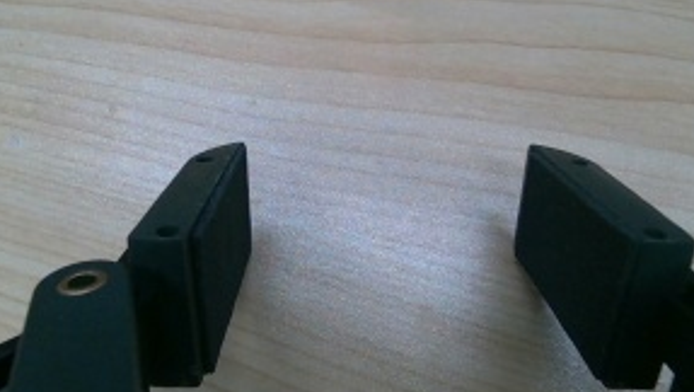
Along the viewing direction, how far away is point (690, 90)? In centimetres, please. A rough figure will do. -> I'd estimate 13 centimetres.
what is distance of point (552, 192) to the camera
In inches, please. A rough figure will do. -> Close to 3 inches.
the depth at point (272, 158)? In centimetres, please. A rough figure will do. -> Somewhere near 12 centimetres.
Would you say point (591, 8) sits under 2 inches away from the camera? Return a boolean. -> false
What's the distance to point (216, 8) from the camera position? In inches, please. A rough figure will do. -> 5 inches from the camera.
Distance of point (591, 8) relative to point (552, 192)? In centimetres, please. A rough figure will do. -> ~8 centimetres
